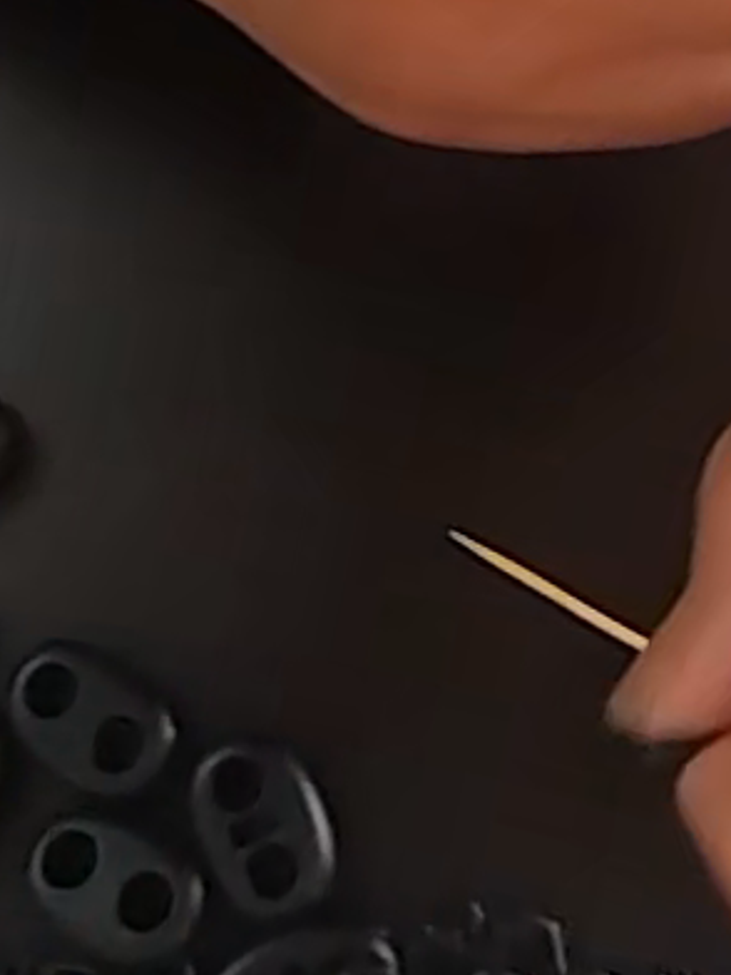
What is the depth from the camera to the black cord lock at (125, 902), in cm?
16.5
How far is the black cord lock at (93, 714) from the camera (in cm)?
17.2
